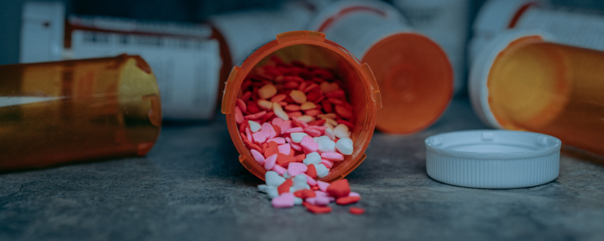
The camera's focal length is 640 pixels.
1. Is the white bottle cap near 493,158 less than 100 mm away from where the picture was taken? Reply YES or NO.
NO.
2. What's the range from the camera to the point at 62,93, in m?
About 0.202 m.
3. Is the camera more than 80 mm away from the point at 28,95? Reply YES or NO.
YES.
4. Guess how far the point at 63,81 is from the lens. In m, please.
About 0.204 m.
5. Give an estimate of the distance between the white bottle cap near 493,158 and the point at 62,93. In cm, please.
About 13.3 cm.
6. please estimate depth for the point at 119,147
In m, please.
About 0.213 m.
